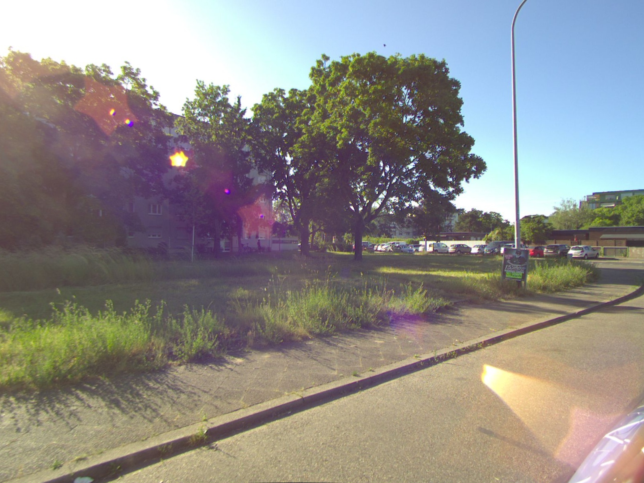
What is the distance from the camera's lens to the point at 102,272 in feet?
38.9

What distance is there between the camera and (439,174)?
76.8 feet

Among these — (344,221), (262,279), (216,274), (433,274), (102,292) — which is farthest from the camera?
(344,221)

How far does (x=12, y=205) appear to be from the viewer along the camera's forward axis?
1960cm

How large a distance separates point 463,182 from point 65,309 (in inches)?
855

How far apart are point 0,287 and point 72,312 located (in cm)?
478

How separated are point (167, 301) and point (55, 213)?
19689 millimetres

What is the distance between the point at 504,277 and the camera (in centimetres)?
1183

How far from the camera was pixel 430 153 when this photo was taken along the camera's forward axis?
1085 inches

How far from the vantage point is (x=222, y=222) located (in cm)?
4125

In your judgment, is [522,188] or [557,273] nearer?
[522,188]

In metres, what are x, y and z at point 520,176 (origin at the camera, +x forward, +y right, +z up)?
(11.96, 5.73, 1.81)

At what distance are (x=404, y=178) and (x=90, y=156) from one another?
63.2ft

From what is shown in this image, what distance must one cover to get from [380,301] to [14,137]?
945 inches

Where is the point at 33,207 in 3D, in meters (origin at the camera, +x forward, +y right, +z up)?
(20.68, -15.61, 1.74)

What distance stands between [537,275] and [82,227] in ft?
77.1

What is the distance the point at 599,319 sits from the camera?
8262 mm

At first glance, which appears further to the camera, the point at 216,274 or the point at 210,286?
the point at 216,274

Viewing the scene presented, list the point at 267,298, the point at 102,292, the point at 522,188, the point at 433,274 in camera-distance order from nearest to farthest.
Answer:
1. the point at 267,298
2. the point at 102,292
3. the point at 522,188
4. the point at 433,274

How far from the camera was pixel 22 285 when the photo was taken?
10197 mm

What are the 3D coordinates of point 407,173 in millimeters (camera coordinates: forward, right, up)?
(26148, 5475, 4222)

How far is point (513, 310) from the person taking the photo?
897 centimetres

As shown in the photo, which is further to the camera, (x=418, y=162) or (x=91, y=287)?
(x=418, y=162)
